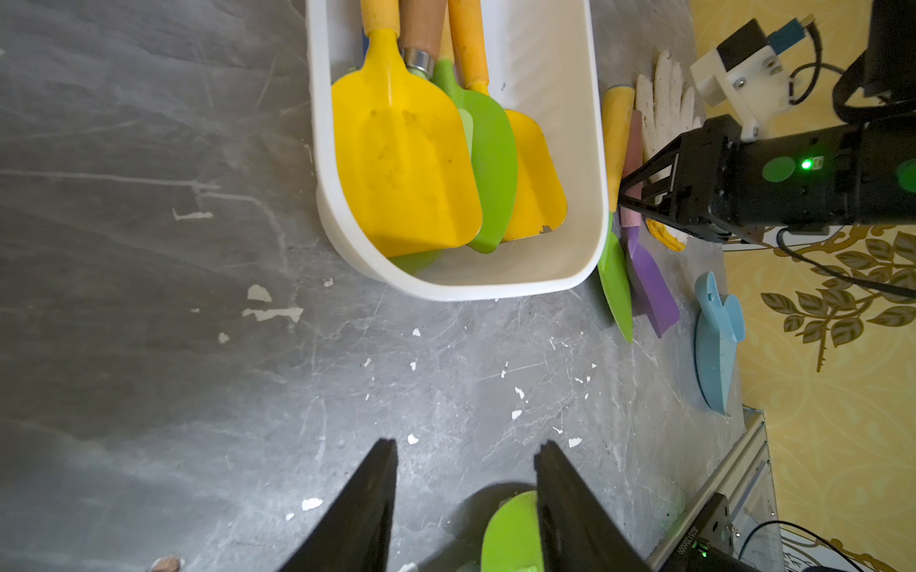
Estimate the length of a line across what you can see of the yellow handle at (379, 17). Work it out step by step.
True size ≈ 1.7 cm
Edges: (362, 18), (399, 17)
Size in pixels = sqrt((399 - 362)^2 + (18 - 17)^2) = 37 px
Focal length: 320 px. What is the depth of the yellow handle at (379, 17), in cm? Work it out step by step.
Depth = focal length * true size / size in pixels = 320 * 1.7 / 37 = 14.7 cm
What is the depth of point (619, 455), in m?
0.295
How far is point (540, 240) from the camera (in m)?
0.199
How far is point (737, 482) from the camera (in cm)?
43.7
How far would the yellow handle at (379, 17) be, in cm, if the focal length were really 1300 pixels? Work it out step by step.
Depth = focal length * true size / size in pixels = 1300 * 1.7 / 37 = 59.7 cm
